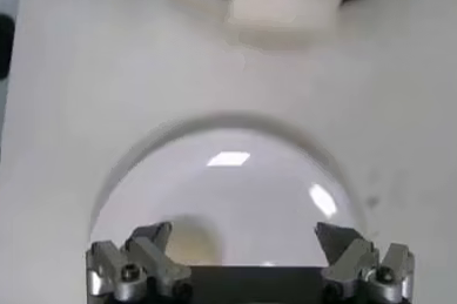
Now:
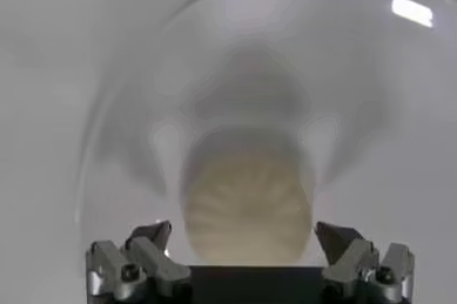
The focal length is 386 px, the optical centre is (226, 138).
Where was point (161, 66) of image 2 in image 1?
[137, 180]
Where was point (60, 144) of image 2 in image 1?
[75, 219]
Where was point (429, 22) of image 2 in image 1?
[289, 165]
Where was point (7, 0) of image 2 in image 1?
[54, 134]
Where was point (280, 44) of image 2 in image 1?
[205, 171]
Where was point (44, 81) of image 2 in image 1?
[70, 182]
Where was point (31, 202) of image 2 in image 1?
[54, 252]
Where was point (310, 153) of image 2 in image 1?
[220, 233]
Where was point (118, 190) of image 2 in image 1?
hidden
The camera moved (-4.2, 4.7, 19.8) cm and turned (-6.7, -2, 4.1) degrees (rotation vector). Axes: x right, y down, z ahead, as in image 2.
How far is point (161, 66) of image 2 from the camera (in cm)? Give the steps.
Same point in image 1: (137, 180)
Lens distortion: small
Without the rotation = (137, 180) rotated by (6.7, 2, -4.1) degrees = (153, 140)
Disparity in y = 140 − 66 = 74 px
Pixels from centre = 140 − 138 = 2 px
Depth = (focal length × move down − pixels from centre × move ahead) ÷ disparity = (386 × 4.7 − 2 × 19.8) ÷ 74 = (1814.2 − 39.6) ÷ 74 = 1774.6 ÷ 74 = 24.0 cm
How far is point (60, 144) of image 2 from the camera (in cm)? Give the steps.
Same point in image 1: (75, 219)
Lens distortion: small
Without the rotation = (75, 219) rotated by (6.7, 2, -4.1) degrees = (97, 182)
Disparity in y = 182 − 144 = 38 px
Pixels from centre = 182 − 138 = 44 px
Depth = (focal length × move down − pixels from centre × move ahead) ÷ disparity = (386 × 4.7 − 44 × 19.8) ÷ 38 = (1814.2 − 871.2) ÷ 38 = 943 ÷ 38 = 24.8 cm
